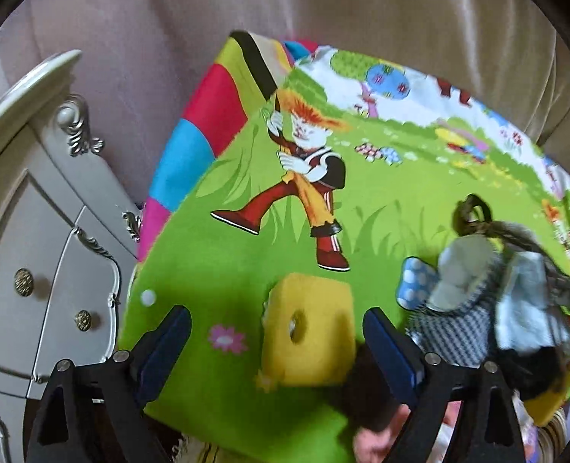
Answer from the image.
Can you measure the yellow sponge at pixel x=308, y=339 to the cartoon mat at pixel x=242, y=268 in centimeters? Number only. 6.7
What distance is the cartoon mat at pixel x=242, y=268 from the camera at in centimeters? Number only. 15.9
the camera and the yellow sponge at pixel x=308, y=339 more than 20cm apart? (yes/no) no
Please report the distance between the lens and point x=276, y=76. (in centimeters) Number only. 26.1
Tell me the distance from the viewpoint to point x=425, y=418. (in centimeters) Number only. 4.1
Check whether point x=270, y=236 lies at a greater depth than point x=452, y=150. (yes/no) no
